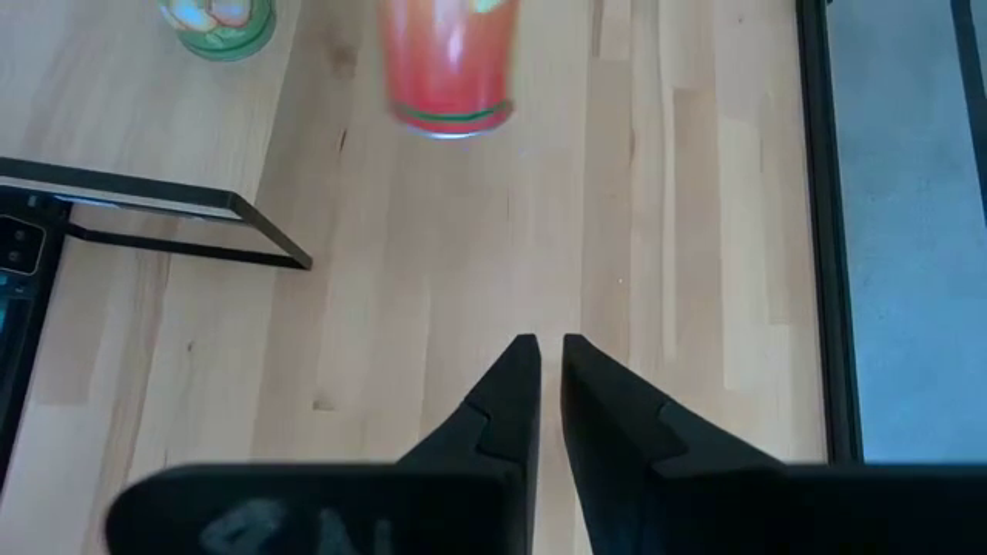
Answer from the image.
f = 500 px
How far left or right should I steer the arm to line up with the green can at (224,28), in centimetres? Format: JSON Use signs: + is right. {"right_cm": -17.8}
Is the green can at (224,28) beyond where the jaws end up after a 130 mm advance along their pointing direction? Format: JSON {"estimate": true}
